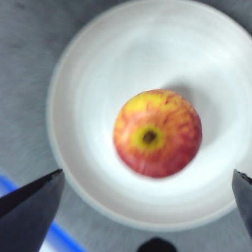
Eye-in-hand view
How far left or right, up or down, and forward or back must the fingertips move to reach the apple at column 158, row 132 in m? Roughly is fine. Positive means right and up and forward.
0.00, 0.01, 0.04
